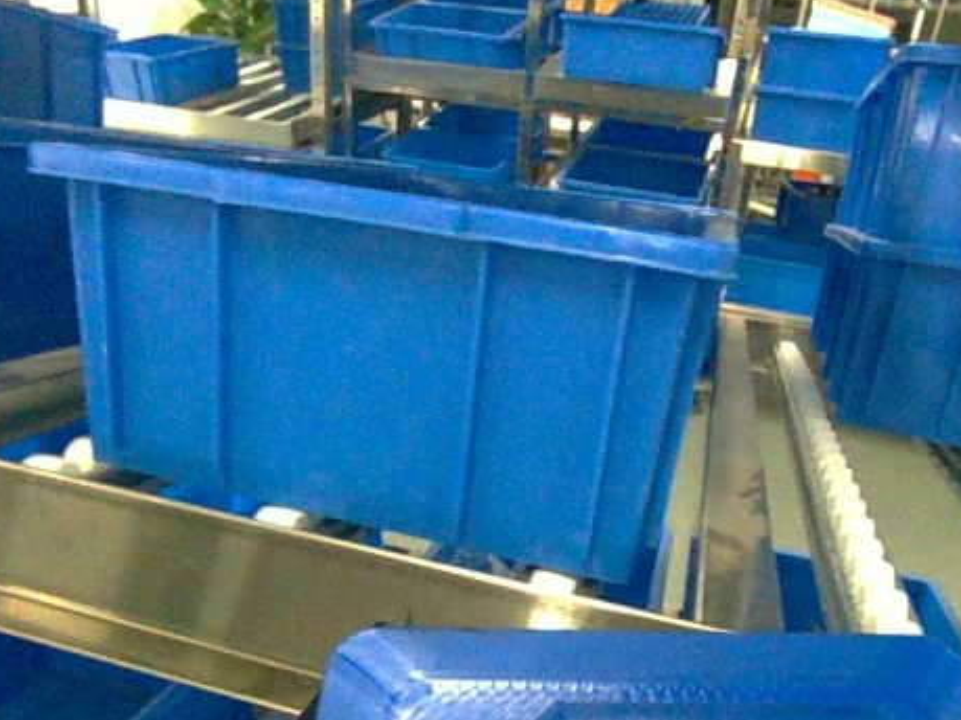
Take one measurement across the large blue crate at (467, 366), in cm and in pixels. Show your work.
Physical size: about 31.2 cm
Edges: (84, 311), (687, 399)
Size in pixels = sqrt((687 - 84)^2 + (399 - 311)^2) = 609 px
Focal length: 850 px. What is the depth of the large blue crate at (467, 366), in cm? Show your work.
Depth = focal length * physical size / size in pixels = 850 * 31.2 / 609 = 43.5 cm
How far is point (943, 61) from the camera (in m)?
0.679
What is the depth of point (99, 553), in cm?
41.0
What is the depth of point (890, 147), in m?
0.738
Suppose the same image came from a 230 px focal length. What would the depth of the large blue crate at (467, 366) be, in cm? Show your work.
Depth = focal length * physical size / size in pixels = 230 * 31.2 / 609 = 11.8 cm
